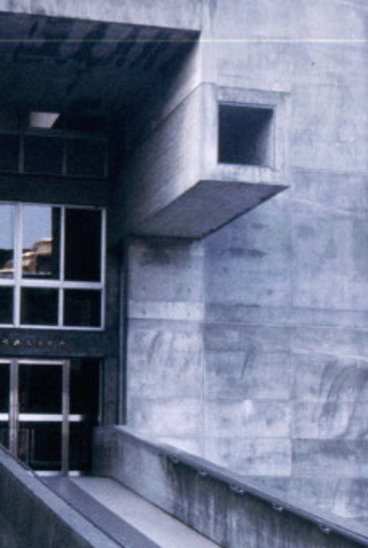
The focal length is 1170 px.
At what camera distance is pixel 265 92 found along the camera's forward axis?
17.3 metres

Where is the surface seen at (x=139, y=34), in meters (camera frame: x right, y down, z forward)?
(-0.64, -3.41, 17.25)

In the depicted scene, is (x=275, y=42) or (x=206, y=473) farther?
(x=275, y=42)

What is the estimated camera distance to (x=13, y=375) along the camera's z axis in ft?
67.6

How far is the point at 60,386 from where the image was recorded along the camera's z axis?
20.9m

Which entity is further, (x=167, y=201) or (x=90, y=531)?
(x=167, y=201)

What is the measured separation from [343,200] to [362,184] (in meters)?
0.51

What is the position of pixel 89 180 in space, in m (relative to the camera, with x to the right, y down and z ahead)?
(-1.68, -1.64, 21.15)

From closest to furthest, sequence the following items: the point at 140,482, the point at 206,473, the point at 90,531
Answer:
the point at 90,531 → the point at 206,473 → the point at 140,482

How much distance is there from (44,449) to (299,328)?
5.01m

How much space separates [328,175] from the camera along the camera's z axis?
21.1 m

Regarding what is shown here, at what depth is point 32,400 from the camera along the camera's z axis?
68.2 ft

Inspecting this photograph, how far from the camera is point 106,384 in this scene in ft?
67.3

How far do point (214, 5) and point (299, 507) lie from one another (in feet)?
26.2

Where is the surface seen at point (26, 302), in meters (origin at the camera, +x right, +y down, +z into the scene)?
(-2.77, 0.51, 20.75)

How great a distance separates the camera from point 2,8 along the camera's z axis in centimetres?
1659

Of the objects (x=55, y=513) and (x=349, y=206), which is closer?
(x=55, y=513)

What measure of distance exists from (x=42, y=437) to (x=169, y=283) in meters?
3.64

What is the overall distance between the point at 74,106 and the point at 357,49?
5281 mm

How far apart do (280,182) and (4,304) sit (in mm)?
6192

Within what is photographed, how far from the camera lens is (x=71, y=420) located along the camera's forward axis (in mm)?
20872

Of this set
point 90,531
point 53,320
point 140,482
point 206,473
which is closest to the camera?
point 90,531

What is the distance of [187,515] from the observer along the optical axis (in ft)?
50.3
